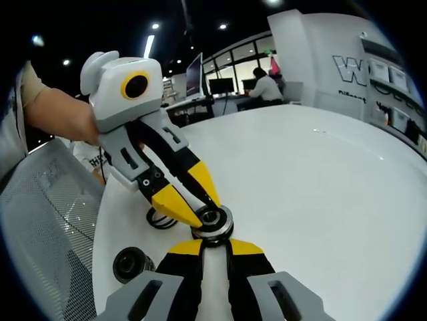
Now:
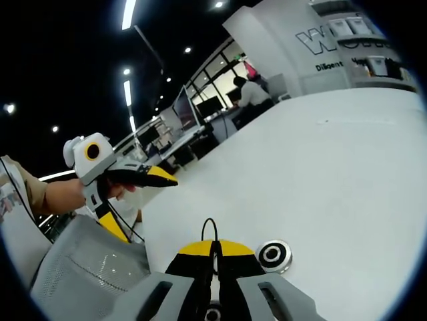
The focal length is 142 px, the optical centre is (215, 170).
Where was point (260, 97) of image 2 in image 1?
[273, 94]
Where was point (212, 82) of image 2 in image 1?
[233, 65]
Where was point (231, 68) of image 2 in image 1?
[257, 59]
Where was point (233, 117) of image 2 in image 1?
[239, 102]
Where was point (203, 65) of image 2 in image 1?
[232, 46]
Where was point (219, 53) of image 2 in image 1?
[251, 41]
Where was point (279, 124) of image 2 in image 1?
[279, 119]
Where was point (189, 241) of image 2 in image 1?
hidden
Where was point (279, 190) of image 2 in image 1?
[252, 168]
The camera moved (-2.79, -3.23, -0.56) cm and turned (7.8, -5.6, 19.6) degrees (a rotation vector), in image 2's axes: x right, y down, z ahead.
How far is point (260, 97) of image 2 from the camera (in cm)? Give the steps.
Same point in image 1: (273, 94)
Lens distortion: too large to triangulate
Estimated depth ~ 179.1 cm
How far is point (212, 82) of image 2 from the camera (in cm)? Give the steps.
Same point in image 1: (233, 65)
Lens distortion: too large to triangulate
Estimated depth ~ 340.2 cm
